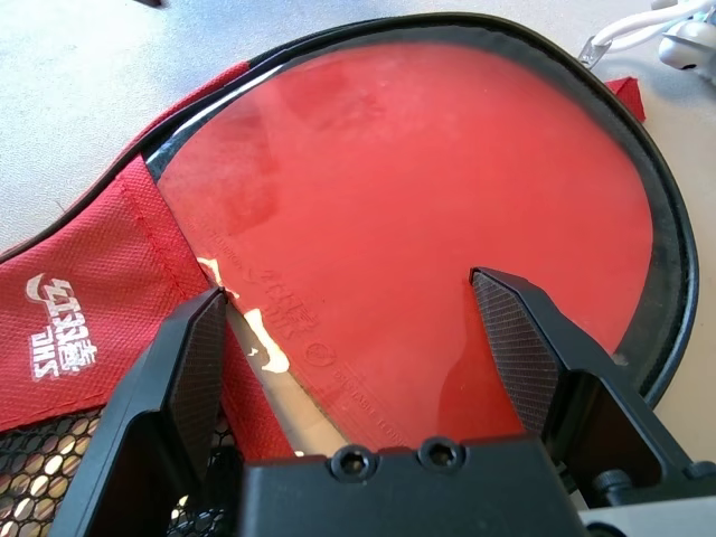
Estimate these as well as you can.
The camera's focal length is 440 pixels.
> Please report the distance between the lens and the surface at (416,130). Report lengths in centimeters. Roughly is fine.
14 cm
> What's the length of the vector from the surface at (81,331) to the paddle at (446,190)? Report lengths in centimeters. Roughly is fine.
11 cm
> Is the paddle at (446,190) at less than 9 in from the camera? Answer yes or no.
yes
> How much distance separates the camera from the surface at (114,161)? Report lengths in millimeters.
144 mm
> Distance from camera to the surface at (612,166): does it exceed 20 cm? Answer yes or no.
no
